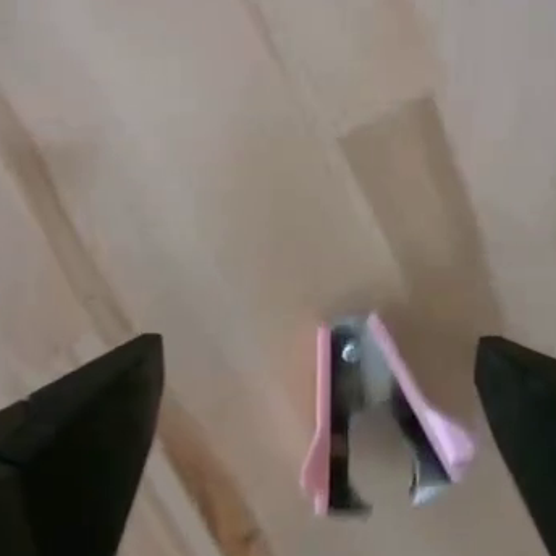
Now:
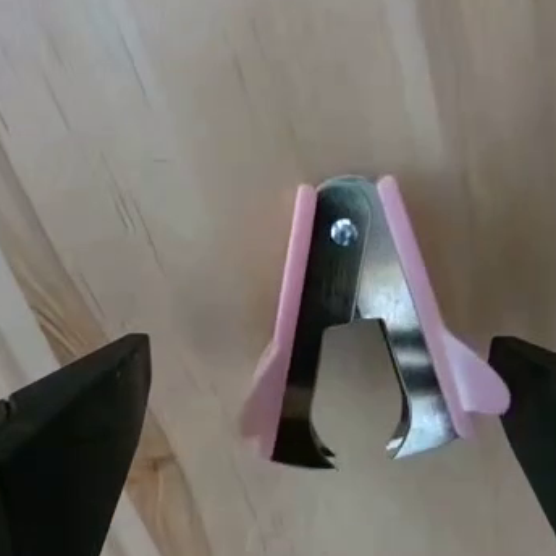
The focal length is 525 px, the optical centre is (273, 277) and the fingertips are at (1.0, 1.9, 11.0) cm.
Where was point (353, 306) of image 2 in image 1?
[366, 401]
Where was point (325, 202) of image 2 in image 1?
[336, 336]
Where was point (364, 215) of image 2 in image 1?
[362, 342]
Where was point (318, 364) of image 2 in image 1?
[349, 438]
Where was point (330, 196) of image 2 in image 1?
[338, 332]
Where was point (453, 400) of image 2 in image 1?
[443, 457]
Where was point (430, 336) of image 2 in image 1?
[420, 415]
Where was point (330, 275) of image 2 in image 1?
[347, 381]
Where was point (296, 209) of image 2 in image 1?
[317, 343]
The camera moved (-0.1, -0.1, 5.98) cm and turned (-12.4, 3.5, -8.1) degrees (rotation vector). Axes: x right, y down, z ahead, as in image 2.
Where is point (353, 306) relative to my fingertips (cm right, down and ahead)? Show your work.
Same point in image 1: (366, 401)
Lens distortion: small
Corrected for the turn = (366, 401) rotated by (12.4, -3.5, 8.1) degrees = (321, 294)
Shift in x = 321 - 353 = -32 px
Pixels from centre = 321 - 273 = 48 px
Depth = (focal length * move right - pixels from centre * move ahead) / shift = (525 * (-0.1) - 48 * 5.98) / (-32) = (-52.5 - 287.04) / (-32) = -339.54 / (-32) = 10.6 cm
Right of the camera = (x - centre x) * depth / focal length = (353 - 273) * 10.6 / 525 = 1.6 cm
Down from the camera = (y - centre y) * depth / focal length = (306 - 277) * 10.6 / 525 = 0.6 cm
Offset = (right, down, depth) - fingertips = (1.6, 0.6, 10.6) - (1.0, 1.9, 11.0) = (0.6, -1.3, -0.4) cm
Between the fingers? maybe
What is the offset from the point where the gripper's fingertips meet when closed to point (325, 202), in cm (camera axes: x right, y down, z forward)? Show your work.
Same point in image 1: (336, 336)
Lens distortion: small
Corrected for the turn = (336, 336) rotated by (12.4, -3.5, 8.1) degrees = (303, 228)
Shift in y = 228 - 202 = 26 px
Pixels from centre = 228 - 277 = -49 px
Depth = (focal length * move down - pixels from centre * move ahead) / shift = (525 * (-0.1) - (-49) * 5.98) / 26 = (-52.5 - (-293.02)) / 26 = 240.52 / 26 = 9.3 cm
Right of the camera = (x - centre x) * depth / focal length = (325 - 273) * 9.3 / 525 = 0.9 cm
Down from the camera = (y - centre y) * depth / focal length = (202 - 277) * 9.3 / 525 = -1.3 cm
Offset = (right, down, depth) - fingertips = (0.9, -1.3, 9.3) - (1.0, 1.9, 11.0) = (-0.1, -3.2, -1.7) cm
Between the fingers? no
